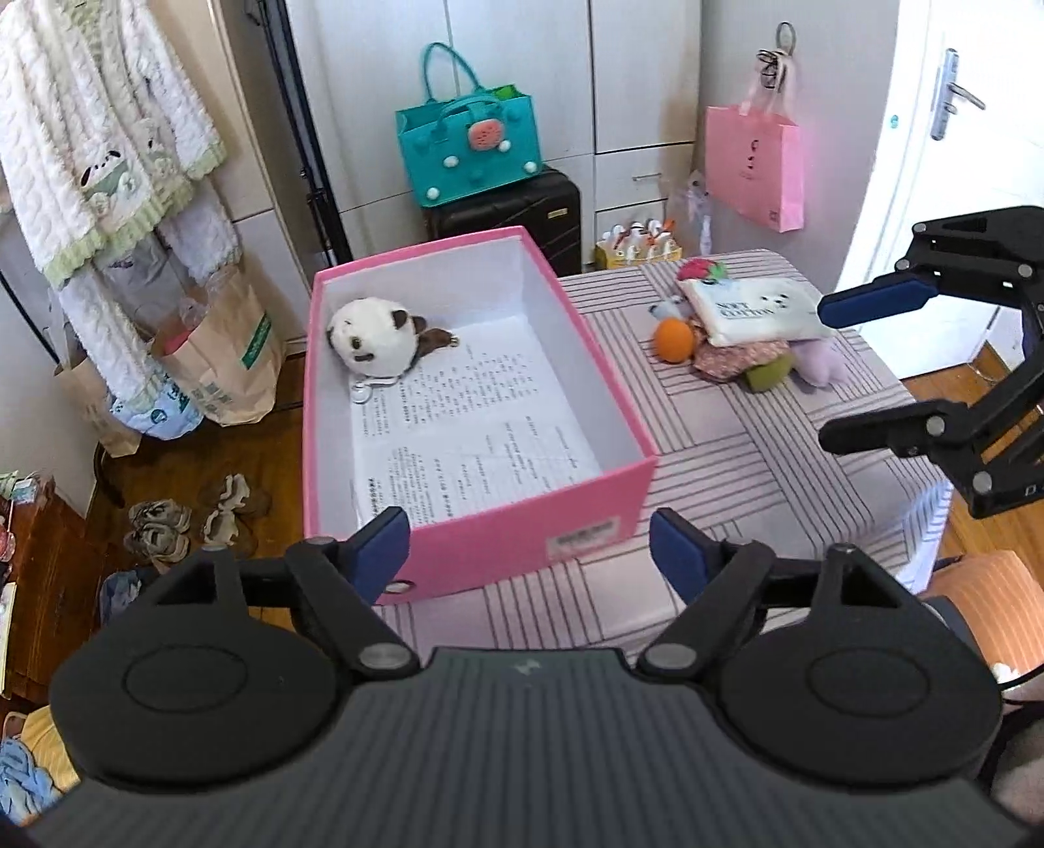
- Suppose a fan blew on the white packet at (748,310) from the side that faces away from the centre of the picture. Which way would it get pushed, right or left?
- Left
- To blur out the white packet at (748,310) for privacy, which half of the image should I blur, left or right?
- Right
